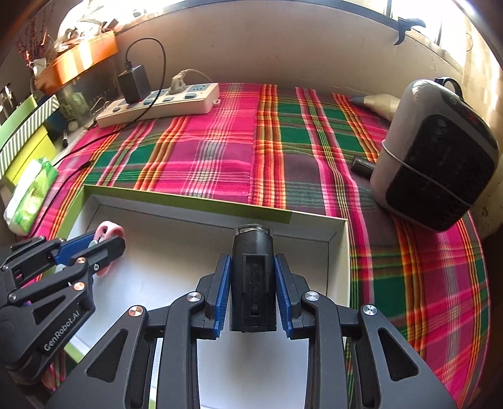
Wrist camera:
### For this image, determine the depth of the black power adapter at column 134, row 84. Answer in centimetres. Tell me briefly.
It's about 23.1 cm away.

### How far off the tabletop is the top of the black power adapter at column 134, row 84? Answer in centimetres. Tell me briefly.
It reaches 9.2 cm.

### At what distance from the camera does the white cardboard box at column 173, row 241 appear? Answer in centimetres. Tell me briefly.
14.5 cm or so.

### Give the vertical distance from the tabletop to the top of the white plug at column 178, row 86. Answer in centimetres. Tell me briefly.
Its top is 5.0 cm up.

